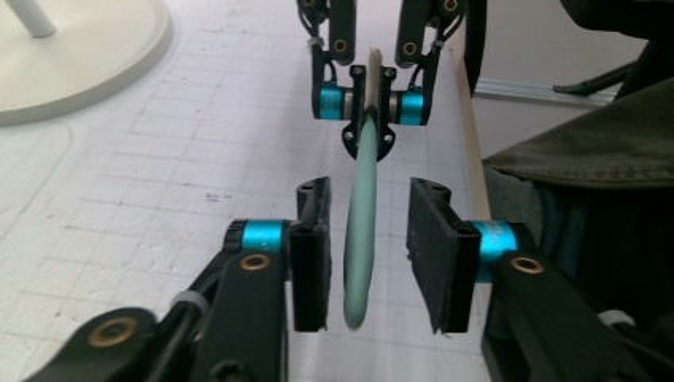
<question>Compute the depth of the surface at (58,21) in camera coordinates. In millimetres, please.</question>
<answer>It's roughly 308 millimetres from the lens.</answer>
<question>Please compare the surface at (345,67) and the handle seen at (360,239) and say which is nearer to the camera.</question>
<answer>The handle seen at (360,239) is in front.</answer>
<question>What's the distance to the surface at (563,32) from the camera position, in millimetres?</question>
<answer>Roughly 1212 millimetres from the viewpoint.</answer>
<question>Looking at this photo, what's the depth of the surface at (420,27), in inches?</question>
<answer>5.3 inches.</answer>
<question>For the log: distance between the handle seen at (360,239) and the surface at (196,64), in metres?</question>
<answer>About 0.270 metres.</answer>
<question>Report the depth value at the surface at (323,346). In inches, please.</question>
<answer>Maybe 6.6 inches.</answer>
